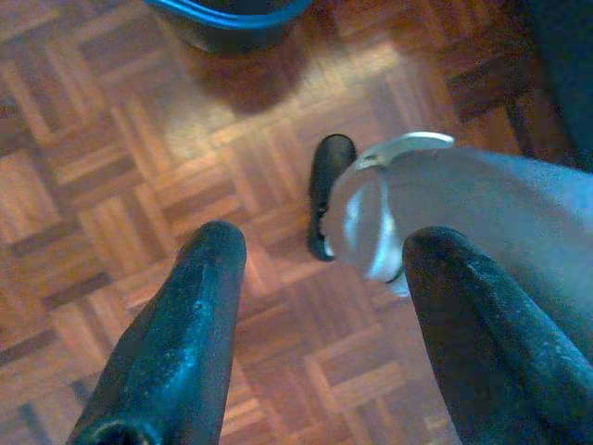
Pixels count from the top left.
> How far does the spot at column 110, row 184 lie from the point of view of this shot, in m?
0.601 m
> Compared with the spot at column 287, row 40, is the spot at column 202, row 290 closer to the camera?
yes
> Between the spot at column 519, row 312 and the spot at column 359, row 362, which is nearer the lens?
the spot at column 519, row 312
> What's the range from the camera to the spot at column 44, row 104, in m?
0.583 m
